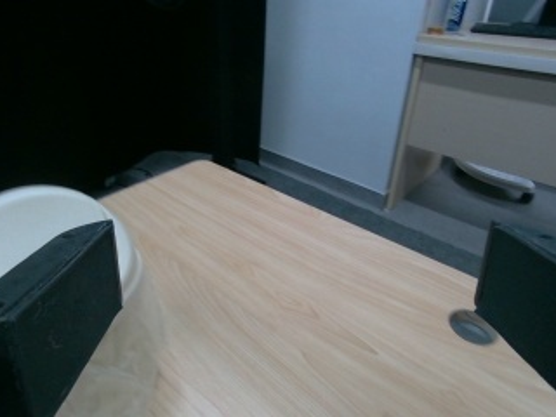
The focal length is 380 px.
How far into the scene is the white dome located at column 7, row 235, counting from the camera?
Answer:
Around 22.8 cm
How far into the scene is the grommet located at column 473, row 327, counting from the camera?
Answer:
Around 41.6 cm
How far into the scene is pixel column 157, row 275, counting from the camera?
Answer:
Around 47.3 cm
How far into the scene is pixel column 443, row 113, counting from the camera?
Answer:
Around 142.6 cm
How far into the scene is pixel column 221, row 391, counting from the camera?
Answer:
Around 34.4 cm
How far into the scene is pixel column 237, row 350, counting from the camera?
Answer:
Around 38.3 cm
